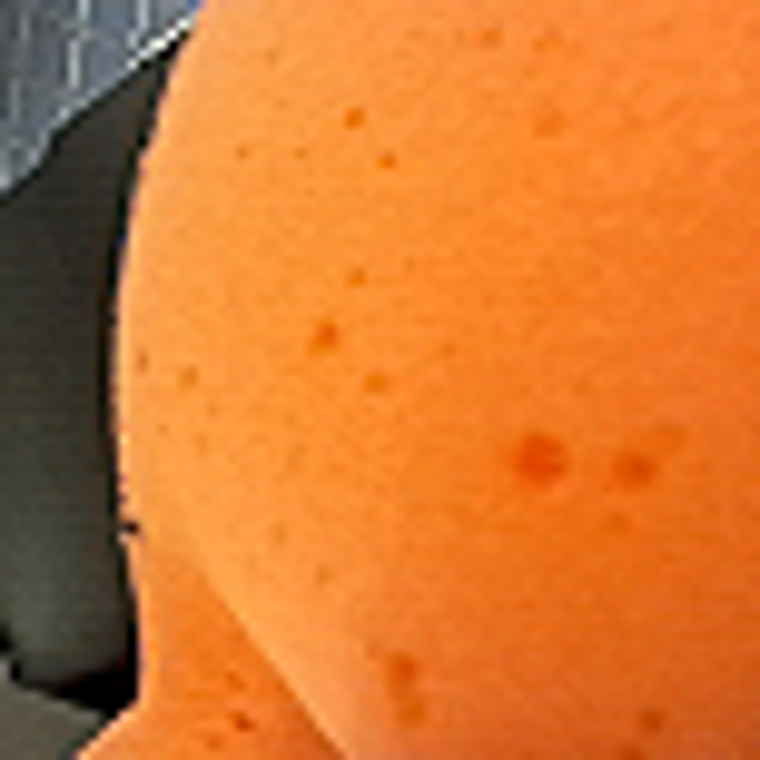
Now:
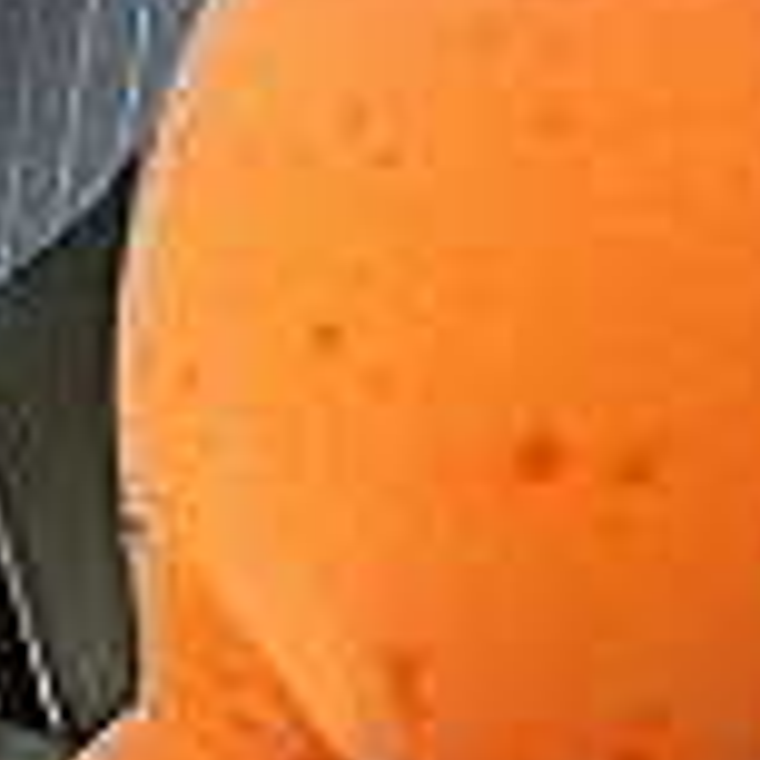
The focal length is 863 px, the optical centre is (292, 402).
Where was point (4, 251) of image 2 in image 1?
out of view
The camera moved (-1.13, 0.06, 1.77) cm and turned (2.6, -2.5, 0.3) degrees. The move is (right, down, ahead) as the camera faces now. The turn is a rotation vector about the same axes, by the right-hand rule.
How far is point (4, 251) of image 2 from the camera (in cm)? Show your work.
In image 1: out of view, so can't triangulate
Depth: about 76.1 cm
